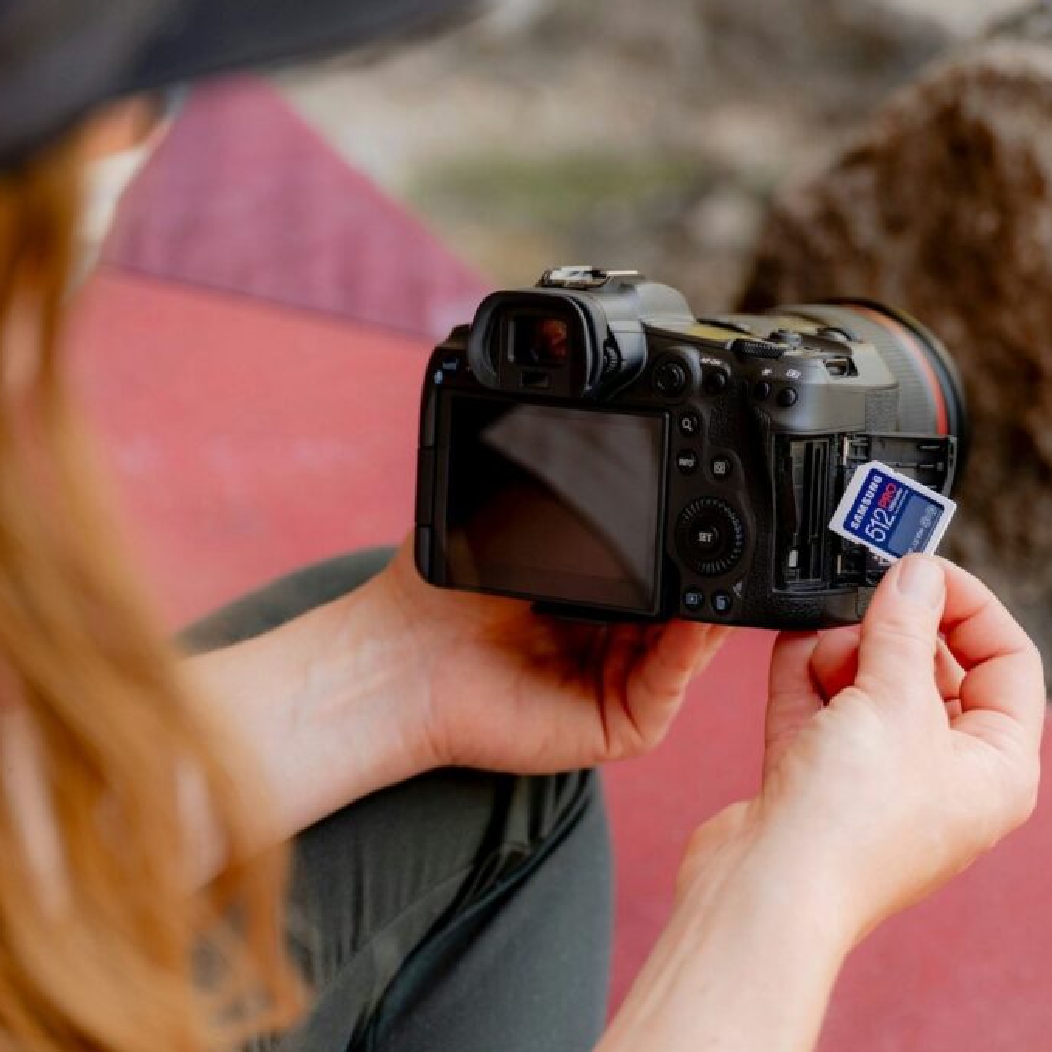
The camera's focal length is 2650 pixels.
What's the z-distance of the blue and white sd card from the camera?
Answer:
67.9 cm.
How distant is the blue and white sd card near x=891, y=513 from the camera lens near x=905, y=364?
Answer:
6.2 cm.
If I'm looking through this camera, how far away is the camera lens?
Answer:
72.7 cm.
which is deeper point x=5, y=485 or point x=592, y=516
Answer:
Point x=592, y=516.
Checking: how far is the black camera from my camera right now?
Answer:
68.7 cm.
